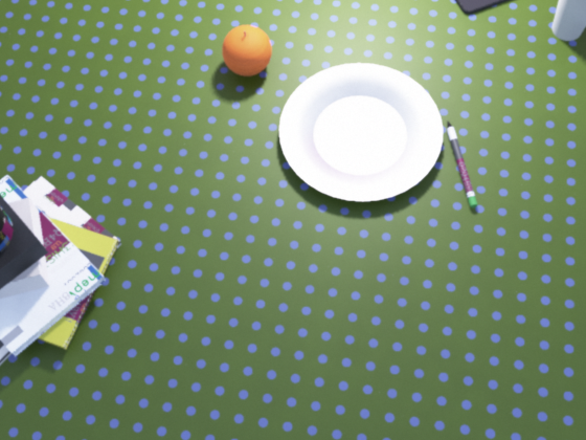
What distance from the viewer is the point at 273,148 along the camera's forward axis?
3.956 ft

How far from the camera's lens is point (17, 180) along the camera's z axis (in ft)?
3.908

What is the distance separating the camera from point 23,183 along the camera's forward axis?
118.8 cm

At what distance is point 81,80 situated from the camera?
1.271 meters

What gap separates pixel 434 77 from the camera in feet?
4.124

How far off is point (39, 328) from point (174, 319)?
17.7 centimetres

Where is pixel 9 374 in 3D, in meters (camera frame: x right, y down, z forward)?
(-0.377, 0.205, 1.057)

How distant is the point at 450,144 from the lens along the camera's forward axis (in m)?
1.202

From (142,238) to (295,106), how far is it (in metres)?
0.305

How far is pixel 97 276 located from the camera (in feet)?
3.541

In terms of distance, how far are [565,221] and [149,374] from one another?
615mm

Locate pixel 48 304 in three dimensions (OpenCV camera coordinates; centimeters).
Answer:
(-32.6, 11.2, 106.2)

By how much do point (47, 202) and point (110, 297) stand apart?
17.7cm

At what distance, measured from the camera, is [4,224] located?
0.990 meters

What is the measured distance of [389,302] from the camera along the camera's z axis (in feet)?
3.581

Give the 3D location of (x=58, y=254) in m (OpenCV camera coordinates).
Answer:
(-0.323, 0.047, 1.095)
